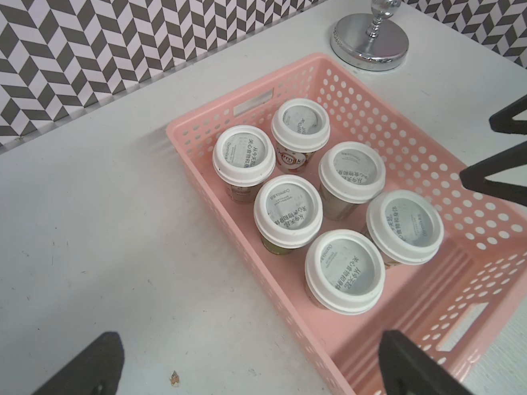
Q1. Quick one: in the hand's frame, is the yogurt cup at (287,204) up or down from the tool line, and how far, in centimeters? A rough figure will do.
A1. down 6 centimetres

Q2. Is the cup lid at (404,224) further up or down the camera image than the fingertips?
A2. up

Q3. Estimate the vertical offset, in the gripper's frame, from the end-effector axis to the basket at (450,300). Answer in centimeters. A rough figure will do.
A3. down 15 centimetres

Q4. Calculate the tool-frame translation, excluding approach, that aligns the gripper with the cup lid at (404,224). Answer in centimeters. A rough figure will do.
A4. right 17 centimetres / down 7 centimetres

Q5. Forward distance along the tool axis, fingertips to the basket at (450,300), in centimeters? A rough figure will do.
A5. 15 centimetres

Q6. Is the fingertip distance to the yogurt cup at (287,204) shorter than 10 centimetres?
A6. no

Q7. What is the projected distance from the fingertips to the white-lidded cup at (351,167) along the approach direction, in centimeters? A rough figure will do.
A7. 22 centimetres

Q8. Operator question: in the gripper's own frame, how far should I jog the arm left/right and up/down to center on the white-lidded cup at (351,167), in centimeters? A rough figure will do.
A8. right 13 centimetres / down 4 centimetres

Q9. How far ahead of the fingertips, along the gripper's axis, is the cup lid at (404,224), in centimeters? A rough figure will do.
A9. 17 centimetres

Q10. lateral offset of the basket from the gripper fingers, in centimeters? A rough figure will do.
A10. right 23 centimetres

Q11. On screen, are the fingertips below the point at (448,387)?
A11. no

